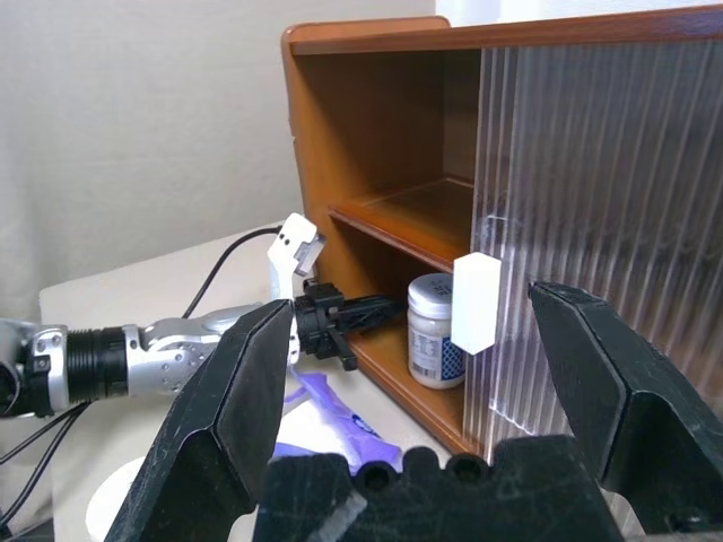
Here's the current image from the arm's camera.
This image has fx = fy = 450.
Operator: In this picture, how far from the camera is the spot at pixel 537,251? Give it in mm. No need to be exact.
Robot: 229
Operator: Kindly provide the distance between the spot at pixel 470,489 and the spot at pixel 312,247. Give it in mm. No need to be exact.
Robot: 304
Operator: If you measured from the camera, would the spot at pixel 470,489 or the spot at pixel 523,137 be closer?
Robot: spot at pixel 470,489
